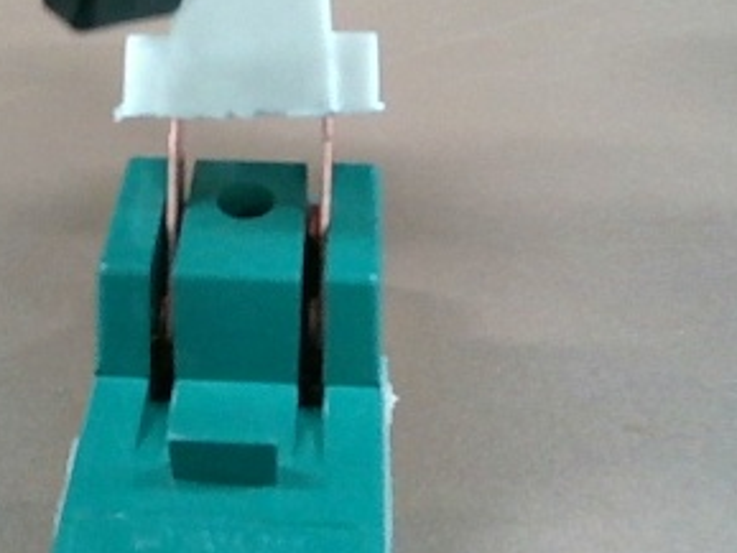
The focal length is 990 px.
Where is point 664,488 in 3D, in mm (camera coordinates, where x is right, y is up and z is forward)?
(51, -36, 177)

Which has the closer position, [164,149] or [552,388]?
[552,388]

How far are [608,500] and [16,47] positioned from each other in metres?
0.19

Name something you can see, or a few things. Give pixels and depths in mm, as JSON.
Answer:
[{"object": "load switch", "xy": [223, 516], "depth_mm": 128}, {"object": "white handle", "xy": [248, 44], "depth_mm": 162}]

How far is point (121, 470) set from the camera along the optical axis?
0.13 metres

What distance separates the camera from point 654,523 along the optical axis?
171 mm

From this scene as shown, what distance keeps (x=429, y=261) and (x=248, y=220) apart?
0.07 m

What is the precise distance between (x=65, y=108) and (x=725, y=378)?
166 millimetres

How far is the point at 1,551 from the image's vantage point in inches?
6.19

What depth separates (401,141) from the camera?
0.24m

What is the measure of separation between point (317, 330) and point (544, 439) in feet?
0.18

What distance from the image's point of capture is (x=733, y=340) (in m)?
0.20

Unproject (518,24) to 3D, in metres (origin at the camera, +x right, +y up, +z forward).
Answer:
(0.043, 0.073, 0.287)

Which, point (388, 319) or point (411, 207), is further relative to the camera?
point (411, 207)

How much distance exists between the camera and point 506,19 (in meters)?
0.29

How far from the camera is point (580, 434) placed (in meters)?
0.18

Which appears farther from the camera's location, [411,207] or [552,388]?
[411,207]

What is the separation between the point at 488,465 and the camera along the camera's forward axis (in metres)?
0.18
